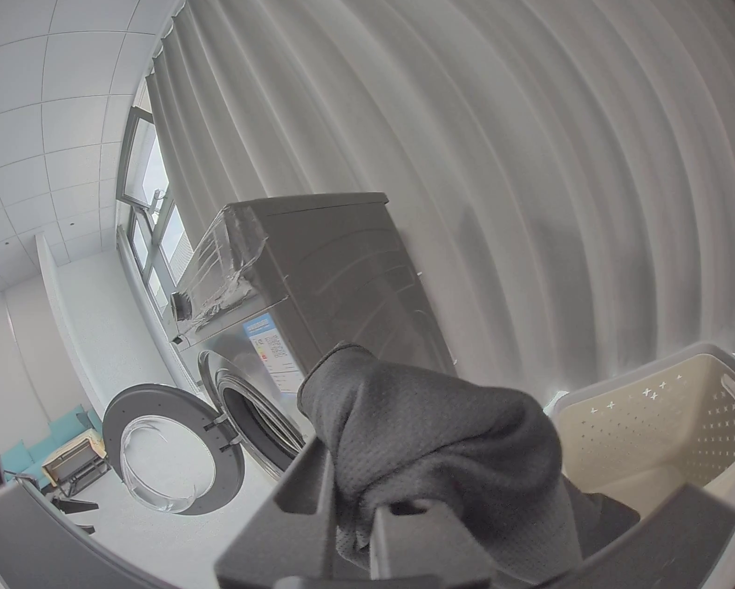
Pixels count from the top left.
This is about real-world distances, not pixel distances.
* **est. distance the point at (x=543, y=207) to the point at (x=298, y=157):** 75.3 cm
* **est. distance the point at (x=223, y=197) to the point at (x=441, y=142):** 100.6 cm
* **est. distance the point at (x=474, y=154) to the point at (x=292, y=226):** 54.2 cm
